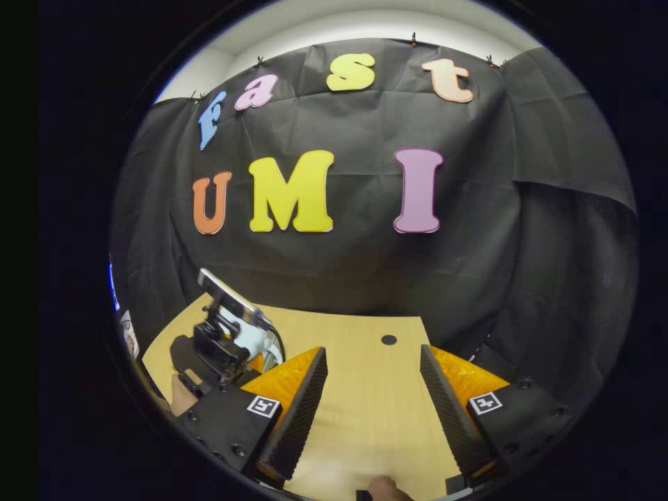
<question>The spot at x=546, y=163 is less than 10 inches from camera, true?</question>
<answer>no</answer>
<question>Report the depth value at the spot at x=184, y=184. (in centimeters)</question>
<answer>Looks like 95.2 centimeters.</answer>
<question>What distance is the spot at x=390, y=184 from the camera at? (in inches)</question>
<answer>Roughly 28.1 inches.</answer>
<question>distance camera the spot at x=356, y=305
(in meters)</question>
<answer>The camera is 0.868 meters from the spot at x=356, y=305.</answer>
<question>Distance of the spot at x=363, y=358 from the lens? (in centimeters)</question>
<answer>It's roughly 63.0 centimeters from the lens.</answer>
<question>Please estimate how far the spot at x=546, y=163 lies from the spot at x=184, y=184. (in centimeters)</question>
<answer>About 160.9 centimeters, straight-line.</answer>
